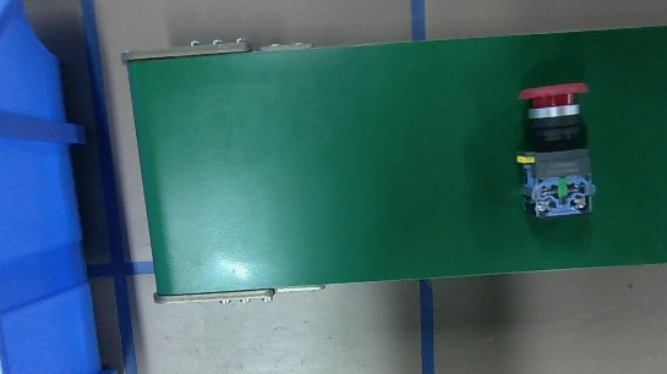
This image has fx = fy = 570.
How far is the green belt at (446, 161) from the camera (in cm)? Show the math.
Real span ≈ 14.8 cm
Edges: (439, 40), (453, 276)
Span in pixels = sqrt((453 - 439)^2 + (276 - 40)^2) = 236 px
Depth = focal length * real span / span in pixels = 570 * 14.8 / 236 = 35.7 cm
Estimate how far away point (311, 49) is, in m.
0.351
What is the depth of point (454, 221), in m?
0.369
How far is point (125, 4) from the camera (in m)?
0.411
